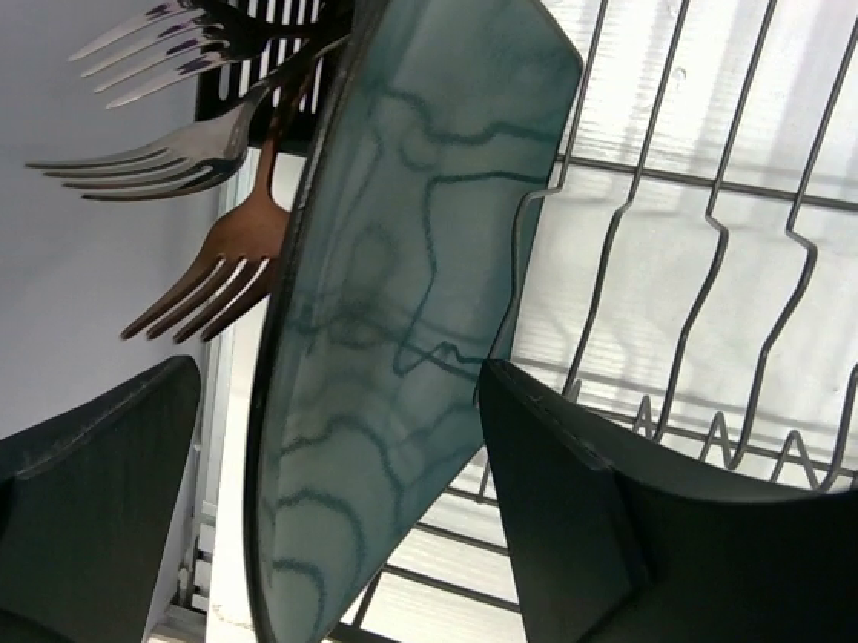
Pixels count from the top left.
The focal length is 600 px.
Q1. Is the pointing axis of your fingers within 2.4 centimeters of the racked teal plate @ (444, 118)? Answer in JSON.
A1. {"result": false}

Q2. Could you work out how far sideways the hand has to go to line up with the dish rack @ (689, 307) in centimetres? Answer in JSON. Use signs: + is left.
A2. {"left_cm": -15.6}

Q3. How far in front of the end effector tip, along its axis, is the racked teal plate in centimetres? Answer in JSON.
A3. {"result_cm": 3.4}

Q4. how far is the dish rack @ (689, 307) in front of gripper along the direction its pointing
Answer in centimetres. Answer in JSON.
A4. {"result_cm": 9.0}

